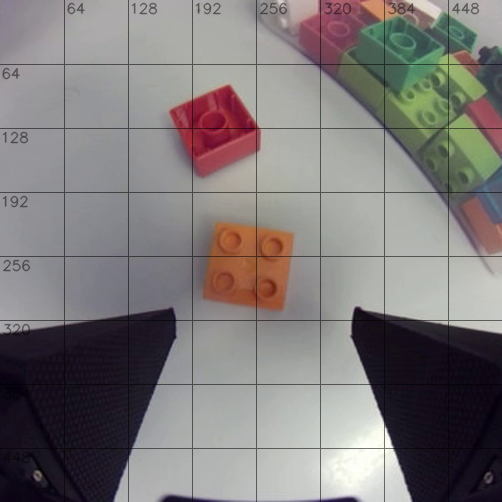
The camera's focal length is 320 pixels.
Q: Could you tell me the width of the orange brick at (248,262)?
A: 3.1 cm.
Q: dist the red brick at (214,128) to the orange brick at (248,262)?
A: 6.7 cm.
